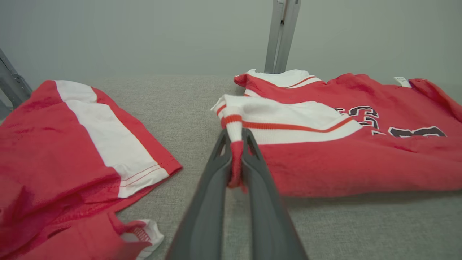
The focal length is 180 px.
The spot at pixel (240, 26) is 2.3 centimetres above the work surface.
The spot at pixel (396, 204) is 0.0 centimetres above the work surface.
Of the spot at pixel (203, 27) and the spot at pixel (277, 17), the spot at pixel (277, 17) is higher.
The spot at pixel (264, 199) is 9.2 centimetres above the work surface.
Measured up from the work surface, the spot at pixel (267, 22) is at 3.6 centimetres.
